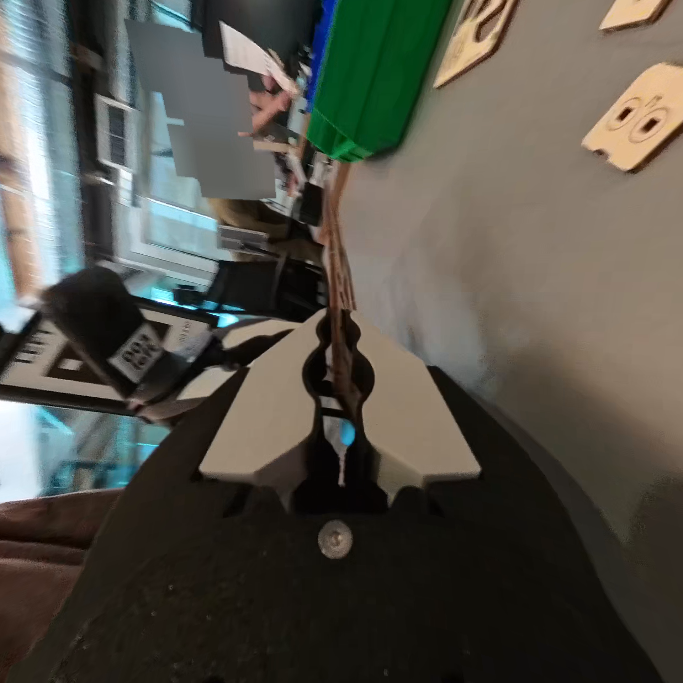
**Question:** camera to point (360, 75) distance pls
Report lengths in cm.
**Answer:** 28 centimeters

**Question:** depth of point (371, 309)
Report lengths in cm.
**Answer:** 30 centimeters

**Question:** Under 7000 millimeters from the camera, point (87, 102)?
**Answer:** Yep

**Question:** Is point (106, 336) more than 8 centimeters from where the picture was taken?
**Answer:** Yep

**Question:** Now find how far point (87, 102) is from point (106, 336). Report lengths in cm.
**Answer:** 494 centimeters

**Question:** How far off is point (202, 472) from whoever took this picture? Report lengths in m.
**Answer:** 0.06 meters

